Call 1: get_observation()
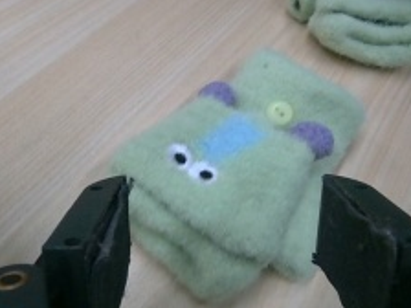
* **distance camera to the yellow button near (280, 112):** 17 centimeters
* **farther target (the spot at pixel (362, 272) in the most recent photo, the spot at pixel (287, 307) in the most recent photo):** the spot at pixel (287, 307) in the most recent photo
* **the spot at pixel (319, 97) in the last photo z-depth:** 17 centimeters
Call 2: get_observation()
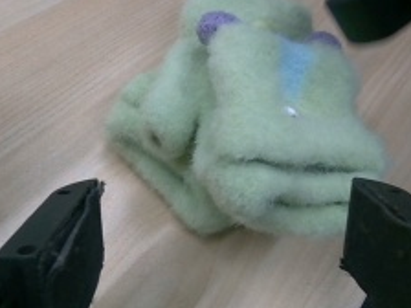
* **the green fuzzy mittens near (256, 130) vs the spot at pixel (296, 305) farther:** the spot at pixel (296, 305)
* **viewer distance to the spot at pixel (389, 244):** 8 centimeters
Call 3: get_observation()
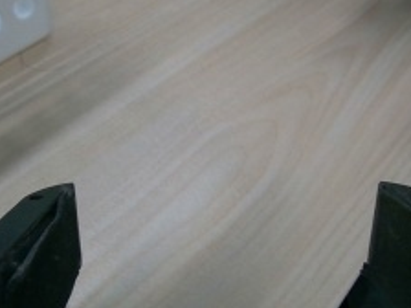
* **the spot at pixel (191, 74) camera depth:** 18 centimeters
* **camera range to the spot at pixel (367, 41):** 22 centimeters
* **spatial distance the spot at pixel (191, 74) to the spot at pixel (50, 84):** 6 centimeters
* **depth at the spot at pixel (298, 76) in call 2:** 13 centimeters
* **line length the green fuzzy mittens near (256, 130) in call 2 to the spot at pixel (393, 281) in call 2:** 5 centimeters
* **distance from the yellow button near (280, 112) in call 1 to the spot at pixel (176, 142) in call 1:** 5 centimeters
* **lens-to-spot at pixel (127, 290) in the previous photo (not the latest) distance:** 13 centimeters
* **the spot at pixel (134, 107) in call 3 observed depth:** 16 centimeters
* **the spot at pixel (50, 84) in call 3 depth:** 16 centimeters
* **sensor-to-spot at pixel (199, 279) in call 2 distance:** 14 centimeters
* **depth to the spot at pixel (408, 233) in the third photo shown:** 8 centimeters
